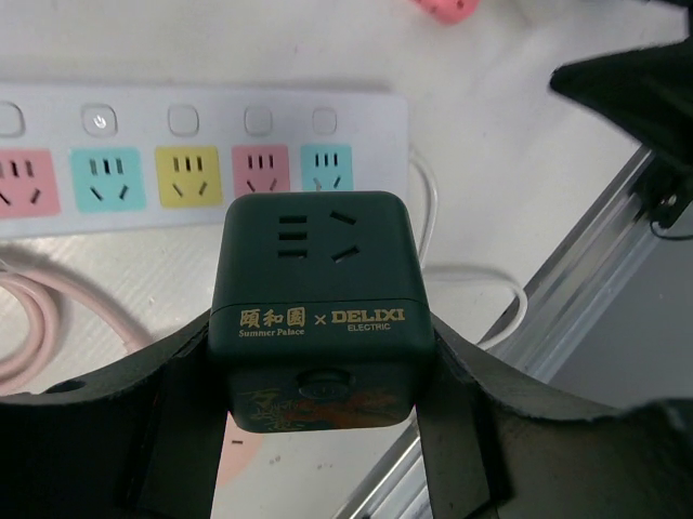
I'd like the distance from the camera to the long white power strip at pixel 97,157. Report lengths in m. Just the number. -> 0.223
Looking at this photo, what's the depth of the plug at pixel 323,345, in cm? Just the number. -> 9.8
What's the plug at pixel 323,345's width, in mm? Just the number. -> 54
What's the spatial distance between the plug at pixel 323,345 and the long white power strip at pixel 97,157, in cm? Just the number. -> 19.3
